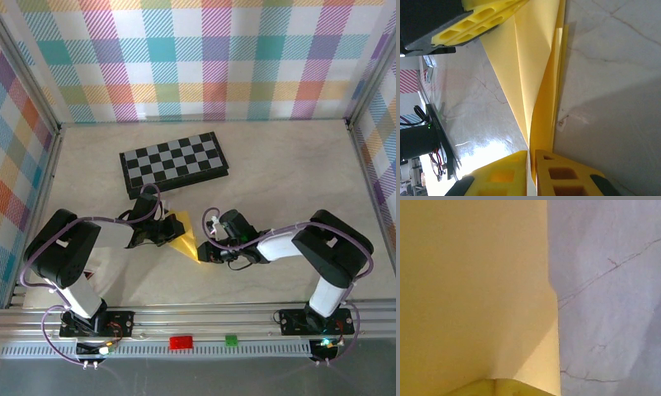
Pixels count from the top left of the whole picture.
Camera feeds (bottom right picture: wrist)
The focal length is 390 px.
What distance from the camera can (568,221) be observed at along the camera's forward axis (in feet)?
0.348

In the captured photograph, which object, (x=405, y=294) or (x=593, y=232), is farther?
(x=593, y=232)

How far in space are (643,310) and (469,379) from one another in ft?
0.317

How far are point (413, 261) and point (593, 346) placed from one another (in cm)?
8.3

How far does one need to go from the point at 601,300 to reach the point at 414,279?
0.077 metres

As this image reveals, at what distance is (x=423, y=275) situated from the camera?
0.072 meters

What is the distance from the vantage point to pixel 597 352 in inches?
5.51

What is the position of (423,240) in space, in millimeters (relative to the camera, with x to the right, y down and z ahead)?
(-20, -11, 69)

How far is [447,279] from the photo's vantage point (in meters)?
0.077

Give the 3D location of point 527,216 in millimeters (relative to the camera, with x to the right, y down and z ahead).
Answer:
(-1, -19, 91)

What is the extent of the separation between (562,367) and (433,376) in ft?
0.170

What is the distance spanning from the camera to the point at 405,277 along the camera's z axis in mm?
69

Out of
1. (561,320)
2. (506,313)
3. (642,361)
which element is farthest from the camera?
(642,361)

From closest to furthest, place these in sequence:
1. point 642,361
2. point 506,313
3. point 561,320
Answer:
1. point 506,313
2. point 561,320
3. point 642,361

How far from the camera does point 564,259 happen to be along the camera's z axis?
109 millimetres

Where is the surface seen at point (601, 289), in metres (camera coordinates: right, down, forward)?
(0.023, -0.003, 0.131)

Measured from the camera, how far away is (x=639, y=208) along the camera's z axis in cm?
13.9

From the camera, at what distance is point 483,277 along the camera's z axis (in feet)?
0.278

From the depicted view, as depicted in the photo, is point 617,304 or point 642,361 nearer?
point 617,304

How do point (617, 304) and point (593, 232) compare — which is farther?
point (617, 304)

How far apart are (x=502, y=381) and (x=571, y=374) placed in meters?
0.045

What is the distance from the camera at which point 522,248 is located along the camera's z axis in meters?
0.093
